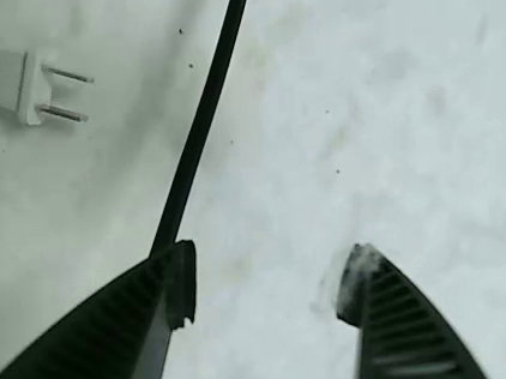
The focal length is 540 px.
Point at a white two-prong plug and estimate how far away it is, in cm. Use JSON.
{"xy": [17, 79], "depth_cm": 18.1}
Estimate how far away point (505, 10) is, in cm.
18.6
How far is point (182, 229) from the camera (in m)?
0.184
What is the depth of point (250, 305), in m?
0.186
